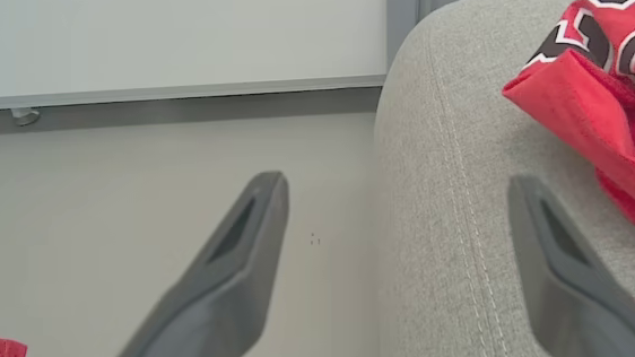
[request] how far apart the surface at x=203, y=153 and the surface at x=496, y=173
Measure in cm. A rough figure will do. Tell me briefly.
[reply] A straight line from the surface at x=203, y=153 to the surface at x=496, y=173 would be 62cm long.
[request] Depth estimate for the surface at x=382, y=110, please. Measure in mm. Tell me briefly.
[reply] Relative to the camera, the surface at x=382, y=110 sits at a depth of 446mm.
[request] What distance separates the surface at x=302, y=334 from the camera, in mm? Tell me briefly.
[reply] The z-distance from the camera to the surface at x=302, y=334 is 606mm.
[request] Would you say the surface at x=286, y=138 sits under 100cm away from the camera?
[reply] Yes.
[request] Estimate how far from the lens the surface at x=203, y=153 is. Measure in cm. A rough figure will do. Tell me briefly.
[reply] Looking through the camera, the surface at x=203, y=153 is about 84cm away.
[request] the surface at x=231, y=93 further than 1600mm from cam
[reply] No.
